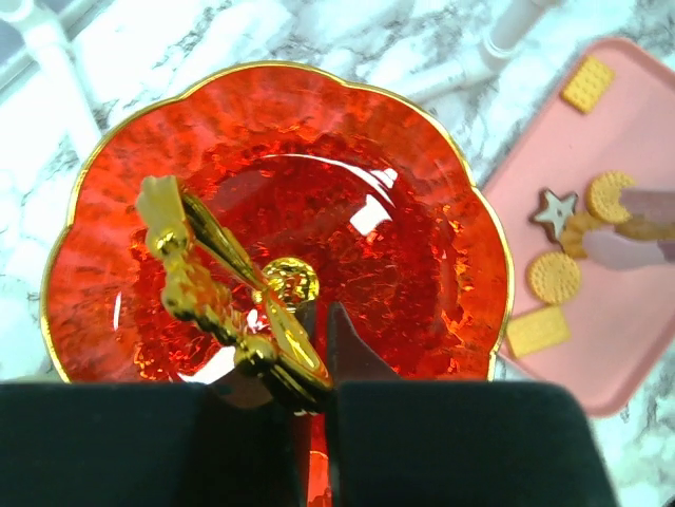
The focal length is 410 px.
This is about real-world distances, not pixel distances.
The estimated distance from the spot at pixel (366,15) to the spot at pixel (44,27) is 290mm.
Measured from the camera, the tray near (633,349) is 383mm away.
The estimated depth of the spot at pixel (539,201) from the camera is 385mm.
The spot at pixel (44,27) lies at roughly 363mm from the camera.
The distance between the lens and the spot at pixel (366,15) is 392mm.
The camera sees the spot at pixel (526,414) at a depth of 32mm.
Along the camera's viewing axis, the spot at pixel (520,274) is 384mm out.
